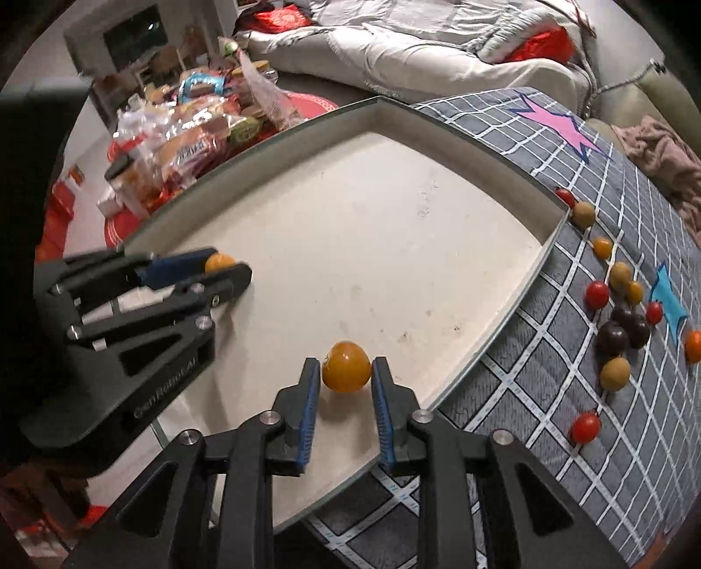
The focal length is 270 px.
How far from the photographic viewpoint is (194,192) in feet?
0.560

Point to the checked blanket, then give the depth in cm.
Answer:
(548,372), 12.8 cm

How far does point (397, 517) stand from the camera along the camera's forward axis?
10.2 cm

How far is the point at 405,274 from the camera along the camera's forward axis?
0.525 ft

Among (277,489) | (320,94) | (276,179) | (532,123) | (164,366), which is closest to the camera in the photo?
(164,366)

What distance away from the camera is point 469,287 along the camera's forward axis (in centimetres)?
15.4

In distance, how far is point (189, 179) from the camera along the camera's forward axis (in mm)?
426

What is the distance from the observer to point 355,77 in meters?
1.102

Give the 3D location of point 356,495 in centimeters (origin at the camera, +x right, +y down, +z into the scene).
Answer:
(0.6, 9.9, 11.0)

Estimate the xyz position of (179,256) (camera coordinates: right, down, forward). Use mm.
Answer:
(-96, -25, 136)

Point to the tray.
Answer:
(539,258)

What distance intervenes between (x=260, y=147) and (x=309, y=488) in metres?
0.234

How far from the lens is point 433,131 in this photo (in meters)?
0.201

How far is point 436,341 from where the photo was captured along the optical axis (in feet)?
0.464

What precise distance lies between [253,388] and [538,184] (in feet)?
0.807

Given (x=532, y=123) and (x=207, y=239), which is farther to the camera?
(x=532, y=123)

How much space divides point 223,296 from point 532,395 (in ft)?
0.601

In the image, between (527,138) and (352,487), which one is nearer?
(352,487)

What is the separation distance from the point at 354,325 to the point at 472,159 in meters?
0.175
